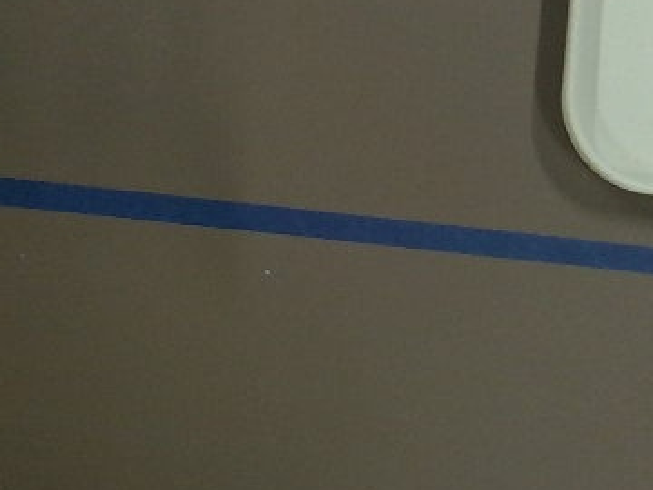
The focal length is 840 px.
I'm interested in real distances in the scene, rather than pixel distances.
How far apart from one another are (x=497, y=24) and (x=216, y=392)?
171 mm

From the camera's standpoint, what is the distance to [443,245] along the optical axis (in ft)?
1.02

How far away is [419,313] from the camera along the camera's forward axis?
1.016 feet

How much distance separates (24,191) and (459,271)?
0.526 ft

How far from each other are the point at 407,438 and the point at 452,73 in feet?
0.45

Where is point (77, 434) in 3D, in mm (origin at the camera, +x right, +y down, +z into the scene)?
(-89, 68, 302)

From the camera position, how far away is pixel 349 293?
12.17 inches

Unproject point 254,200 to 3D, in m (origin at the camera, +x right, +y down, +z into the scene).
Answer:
(-0.026, -0.016, 0.310)

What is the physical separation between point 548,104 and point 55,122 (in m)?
0.18

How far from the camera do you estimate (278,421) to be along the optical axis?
0.30 m

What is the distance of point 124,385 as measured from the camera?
30.4 centimetres

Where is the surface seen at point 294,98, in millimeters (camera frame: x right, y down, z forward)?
(-12, -54, 312)

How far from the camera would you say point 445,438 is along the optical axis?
1.008ft

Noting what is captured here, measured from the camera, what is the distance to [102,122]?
1.014 ft

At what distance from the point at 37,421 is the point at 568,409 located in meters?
0.19

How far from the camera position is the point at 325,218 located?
1.018 ft

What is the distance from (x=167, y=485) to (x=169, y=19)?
0.17 metres

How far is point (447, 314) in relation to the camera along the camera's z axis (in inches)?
12.21
